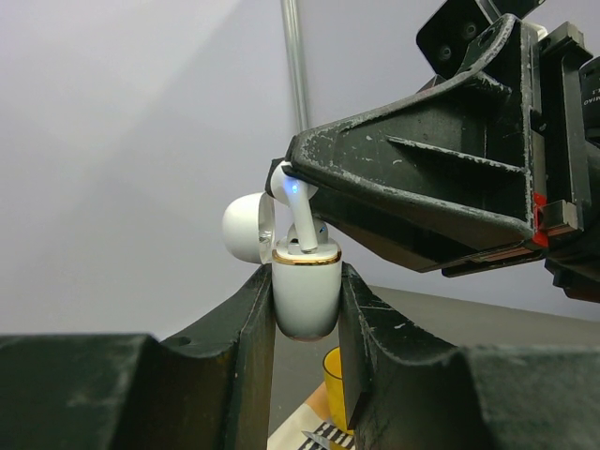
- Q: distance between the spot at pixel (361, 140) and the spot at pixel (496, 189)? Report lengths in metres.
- 0.054 metres
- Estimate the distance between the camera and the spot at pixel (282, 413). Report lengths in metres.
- 0.519 metres
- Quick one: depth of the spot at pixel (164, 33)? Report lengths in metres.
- 0.758 metres
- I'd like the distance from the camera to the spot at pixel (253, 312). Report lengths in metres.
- 0.094 metres
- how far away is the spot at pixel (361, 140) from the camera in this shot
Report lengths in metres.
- 0.118 metres
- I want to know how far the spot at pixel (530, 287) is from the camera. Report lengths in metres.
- 0.770 metres
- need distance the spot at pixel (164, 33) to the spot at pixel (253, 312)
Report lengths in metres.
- 0.836 metres
